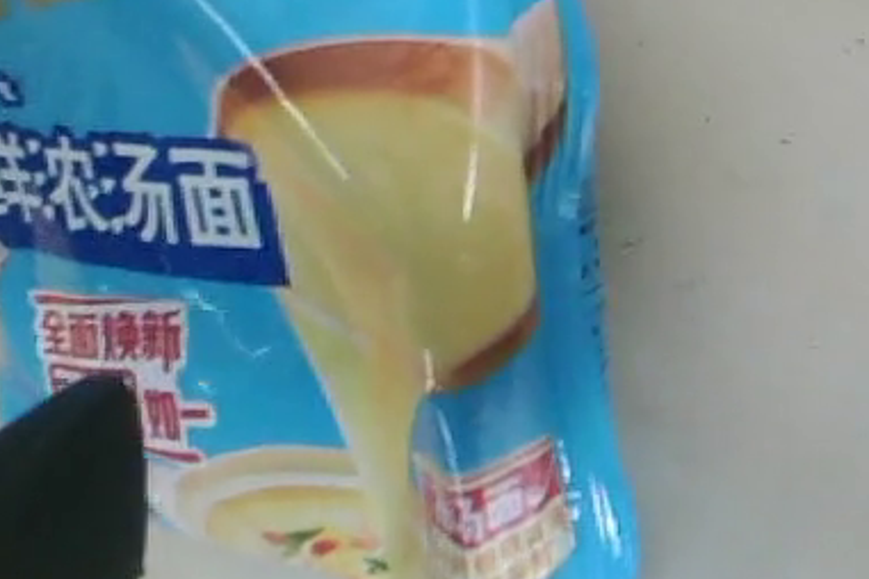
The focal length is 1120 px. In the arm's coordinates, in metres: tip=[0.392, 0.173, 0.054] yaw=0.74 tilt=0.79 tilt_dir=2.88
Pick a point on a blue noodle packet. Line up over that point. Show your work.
Blue noodle packet: at (290, 178)
Where the gripper would land: (740, 466)
Gap right in the image ~ -0.040 m
Gap up in the image ~ 0.035 m
Image right, in the arm's axes = (cos(yaw), sin(yaw)) = (cos(0.74), sin(0.74)) = (0.738, 0.674)
Image up, in the arm's axes = (-sin(yaw), cos(yaw)) = (-0.674, 0.738)
Move = gap right * image right + gap up * image up = -0.040 * (0.738, 0.674) + 0.035 * (-0.674, 0.738) = (-0.053, -0.001) m
New position = tip + move = (0.392, 0.173) + (-0.053, -0.001) = (0.339, 0.172) m
Length of the move = sqrt((-0.053)**2 + (-0.001)**2) = 0.053 m
Lined up before moving (within 0.02 m)? 0.053 >= 0.02, so no
